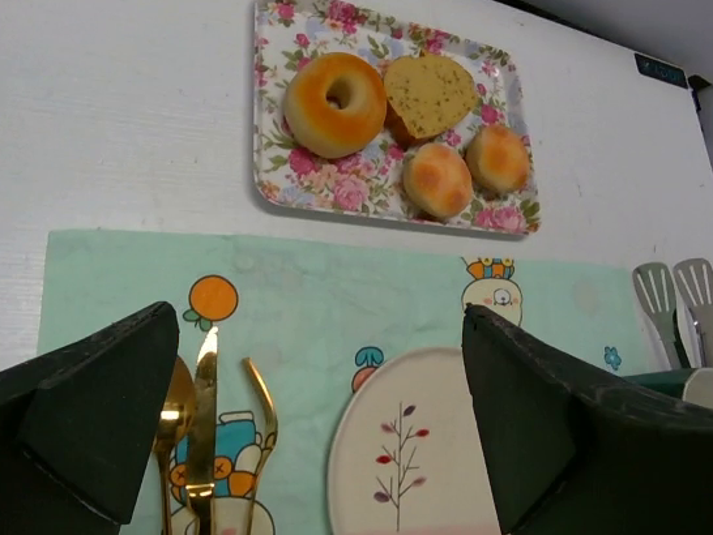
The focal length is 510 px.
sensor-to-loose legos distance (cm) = can't see any loose legos
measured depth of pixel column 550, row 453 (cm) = 9.0
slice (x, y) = column 428, row 93
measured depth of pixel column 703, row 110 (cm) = 79.6
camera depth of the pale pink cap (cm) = not in the image
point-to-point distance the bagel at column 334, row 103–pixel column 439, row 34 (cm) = 16.5
